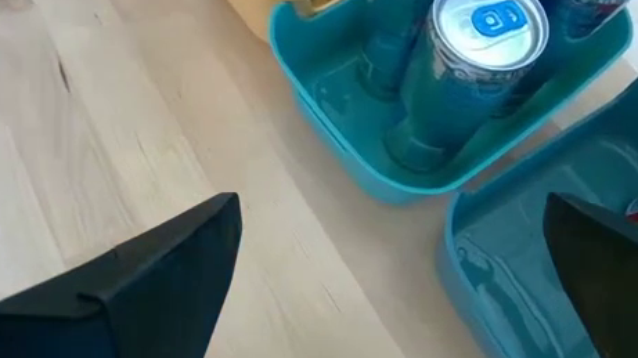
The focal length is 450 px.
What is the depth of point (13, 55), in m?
0.31
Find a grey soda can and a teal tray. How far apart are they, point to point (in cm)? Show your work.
Grey soda can: at (479, 46), depth ~ 18.7 cm
Teal tray: at (317, 40), depth ~ 30.5 cm
Difference across the image ~ 8.3 cm
Depth difference = 30.5 - 18.7 = 11.8 cm
Distance = sqrt(difference across the image**2 + depth difference**2) = sqrt(8.3**2 + 11.8**2) = 14.4 cm
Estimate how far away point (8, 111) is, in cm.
29.6
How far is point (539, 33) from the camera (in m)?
0.19
